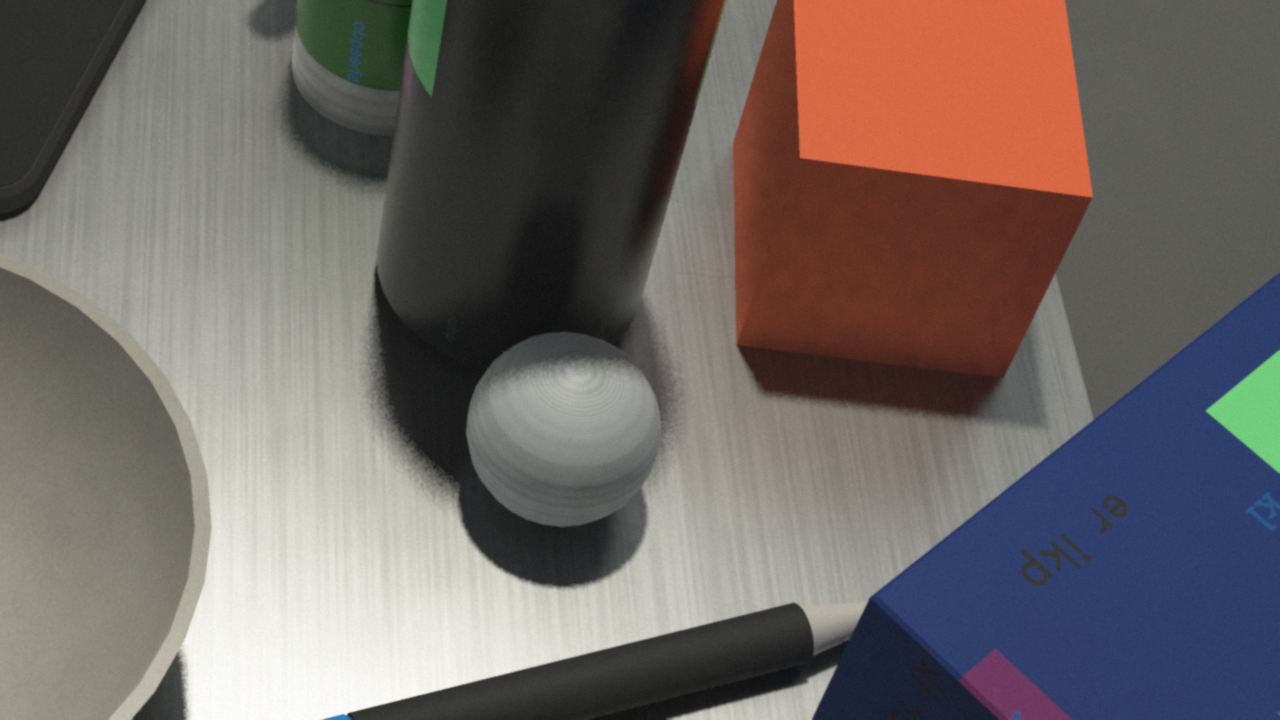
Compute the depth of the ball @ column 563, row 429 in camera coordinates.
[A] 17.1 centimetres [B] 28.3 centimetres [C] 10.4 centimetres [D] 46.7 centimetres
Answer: [D] 46.7 centimetres
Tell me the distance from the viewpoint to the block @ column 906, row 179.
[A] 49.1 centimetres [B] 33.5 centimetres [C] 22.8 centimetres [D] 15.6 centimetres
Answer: [A] 49.1 centimetres
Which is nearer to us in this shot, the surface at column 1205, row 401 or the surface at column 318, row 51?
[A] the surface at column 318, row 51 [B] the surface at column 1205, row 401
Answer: [B] the surface at column 1205, row 401
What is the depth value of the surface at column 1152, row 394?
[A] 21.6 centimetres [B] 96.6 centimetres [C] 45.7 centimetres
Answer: [C] 45.7 centimetres
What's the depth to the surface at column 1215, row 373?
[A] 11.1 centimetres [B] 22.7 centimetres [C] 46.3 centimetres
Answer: [C] 46.3 centimetres
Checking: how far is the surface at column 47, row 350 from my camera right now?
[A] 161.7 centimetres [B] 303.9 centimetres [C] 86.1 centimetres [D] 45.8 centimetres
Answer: [D] 45.8 centimetres
